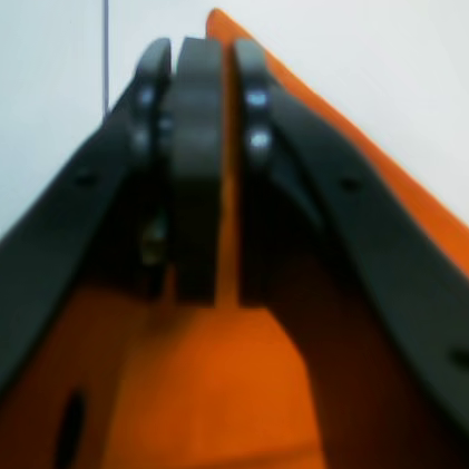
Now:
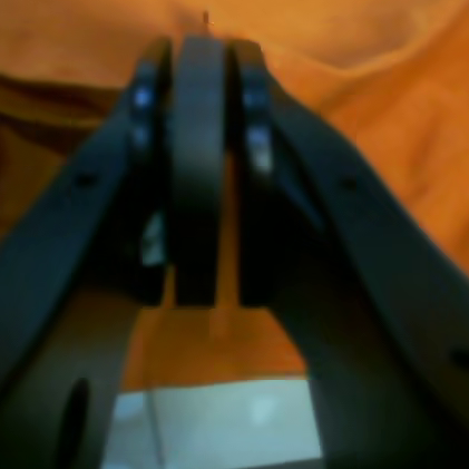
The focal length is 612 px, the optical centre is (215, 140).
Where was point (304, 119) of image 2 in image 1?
on the gripper
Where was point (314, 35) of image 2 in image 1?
out of view
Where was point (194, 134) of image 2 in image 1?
moved
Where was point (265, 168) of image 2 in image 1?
on the gripper
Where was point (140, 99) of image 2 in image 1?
on the gripper
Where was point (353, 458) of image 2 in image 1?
on the gripper
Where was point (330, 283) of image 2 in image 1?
on the gripper
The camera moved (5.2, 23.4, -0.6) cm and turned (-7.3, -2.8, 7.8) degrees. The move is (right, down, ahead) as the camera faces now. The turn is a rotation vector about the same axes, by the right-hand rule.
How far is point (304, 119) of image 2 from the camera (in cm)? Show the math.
Same point in image 1: it moves with the camera, so can't triangulate
Depth ~ 9.6 cm
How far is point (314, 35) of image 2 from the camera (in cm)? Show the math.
Same point in image 1: out of view, so can't triangulate
Depth ~ 17.0 cm
